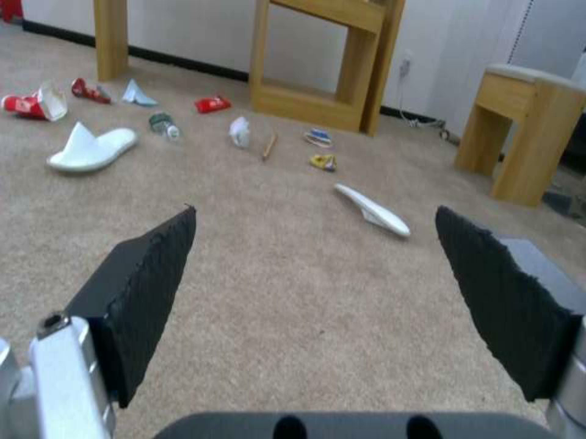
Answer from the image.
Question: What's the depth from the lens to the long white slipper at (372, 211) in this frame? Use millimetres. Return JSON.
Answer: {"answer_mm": 822}

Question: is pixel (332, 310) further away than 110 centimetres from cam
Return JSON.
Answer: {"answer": false}

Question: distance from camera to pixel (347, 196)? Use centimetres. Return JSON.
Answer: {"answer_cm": 88.2}

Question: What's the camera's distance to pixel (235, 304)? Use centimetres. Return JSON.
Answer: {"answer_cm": 49.7}

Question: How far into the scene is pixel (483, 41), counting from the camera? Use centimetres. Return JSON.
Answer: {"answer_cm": 183.4}

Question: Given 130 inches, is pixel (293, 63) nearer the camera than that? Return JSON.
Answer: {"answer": true}

